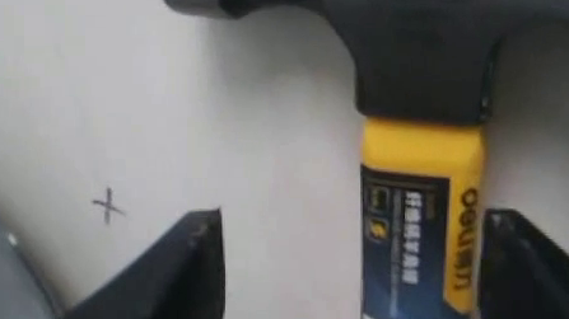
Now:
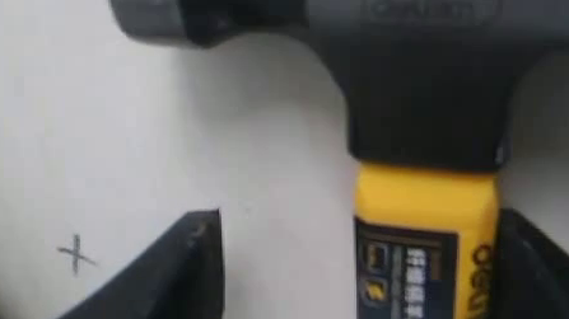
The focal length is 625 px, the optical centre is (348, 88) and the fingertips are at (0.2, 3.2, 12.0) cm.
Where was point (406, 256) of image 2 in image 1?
[405, 198]
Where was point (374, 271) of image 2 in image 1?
[377, 212]
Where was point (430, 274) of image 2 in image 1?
[425, 213]
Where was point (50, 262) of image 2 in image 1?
[84, 213]
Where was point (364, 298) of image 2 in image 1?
[368, 235]
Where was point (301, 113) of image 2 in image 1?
[315, 76]
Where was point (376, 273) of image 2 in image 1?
[378, 214]
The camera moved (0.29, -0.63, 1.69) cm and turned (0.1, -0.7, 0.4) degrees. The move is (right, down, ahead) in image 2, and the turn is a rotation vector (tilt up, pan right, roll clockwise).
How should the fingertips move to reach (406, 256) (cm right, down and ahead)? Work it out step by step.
Match in image 1: (405, 198)
Lens distortion: small
With the camera's turn undone = (405, 198) rotated by (-0.1, 0.7, -0.4) degrees = (413, 199)
Shift in y = 199 - 256 = -57 px
Pixels from centre = 199 - 88 = 111 px
Depth = (focal length * move down - pixels from centre * move ahead) / shift = (625 * (-0.63) - 111 * 1.69) / (-57) = (-393.75 - 187.59) / (-57) = -581.34 / (-57) = 10.2 cm
Right of the camera = (x - centre x) * depth / focal length = (406 - 348) * 10.2 / 625 = 0.9 cm
Down from the camera = (y - centre y) * depth / focal length = (256 - 88) * 10.2 / 625 = 2.7 cm
Offset = (right, down, depth) - fingertips = (0.9, 2.7, 10.2) - (0.2, 3.2, 12.0) = (0.7, -0.5, -1.8) cm
Would the fingertips close on that exact spot? maybe
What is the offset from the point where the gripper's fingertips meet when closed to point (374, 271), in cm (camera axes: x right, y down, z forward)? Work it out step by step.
Match in image 1: (377, 212)
Lens distortion: small
With the camera's turn undone = (377, 212) rotated by (-0.1, 0.7, -0.4) degrees = (386, 213)
Shift in y = 213 - 271 = -58 px
Pixels from centre = 213 - 88 = 125 px
Depth = (focal length * move down - pixels from centre * move ahead) / shift = (625 * (-0.63) - 125 * 1.69) / (-58) = (-393.75 - 211.25) / (-58) = -605 / (-58) = 10.4 cm
Right of the camera = (x - centre x) * depth / focal length = (374 - 348) * 10.4 / 625 = 0.4 cm
Down from the camera = (y - centre y) * depth / focal length = (271 - 88) * 10.4 / 625 = 3.0 cm
Offset = (right, down, depth) - fingertips = (0.4, 3.0, 10.4) - (0.2, 3.2, 12.0) = (0.2, -0.2, -1.6) cm
Would the fingertips close on that exact spot? yes
